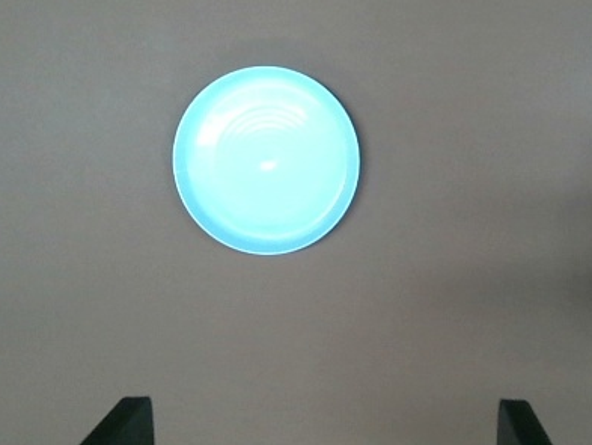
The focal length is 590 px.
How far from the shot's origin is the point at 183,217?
24.45 inches

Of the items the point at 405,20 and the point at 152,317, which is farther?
the point at 152,317

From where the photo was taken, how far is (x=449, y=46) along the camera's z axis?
560 mm

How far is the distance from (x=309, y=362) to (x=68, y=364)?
0.261m

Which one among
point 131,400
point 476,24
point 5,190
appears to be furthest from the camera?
point 5,190

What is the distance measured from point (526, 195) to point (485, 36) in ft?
0.533

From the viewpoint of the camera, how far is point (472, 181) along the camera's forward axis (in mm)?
573

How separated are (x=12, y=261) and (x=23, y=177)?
91mm

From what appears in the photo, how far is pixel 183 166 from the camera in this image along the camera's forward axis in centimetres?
60.3

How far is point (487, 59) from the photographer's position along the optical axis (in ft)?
1.826

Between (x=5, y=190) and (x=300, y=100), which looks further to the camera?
(x=5, y=190)

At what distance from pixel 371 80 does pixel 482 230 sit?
188mm

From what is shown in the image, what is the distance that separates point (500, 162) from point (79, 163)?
1.419 ft

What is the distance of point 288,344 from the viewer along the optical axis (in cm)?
62.1

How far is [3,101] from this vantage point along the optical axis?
2.077 feet

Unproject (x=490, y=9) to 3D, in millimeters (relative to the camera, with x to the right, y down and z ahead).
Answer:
(190, -209, 550)

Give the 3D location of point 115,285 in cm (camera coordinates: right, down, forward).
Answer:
(-18.8, 6.6, 64.1)

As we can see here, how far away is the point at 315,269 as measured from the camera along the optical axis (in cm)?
60.7

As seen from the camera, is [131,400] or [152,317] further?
[152,317]

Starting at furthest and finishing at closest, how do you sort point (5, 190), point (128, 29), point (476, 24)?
1. point (5, 190)
2. point (128, 29)
3. point (476, 24)

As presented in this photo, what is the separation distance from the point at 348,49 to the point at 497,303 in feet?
0.983

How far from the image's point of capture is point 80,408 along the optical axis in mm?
664

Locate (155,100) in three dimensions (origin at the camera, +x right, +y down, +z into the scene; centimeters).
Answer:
(-14.1, -12.4, 61.0)
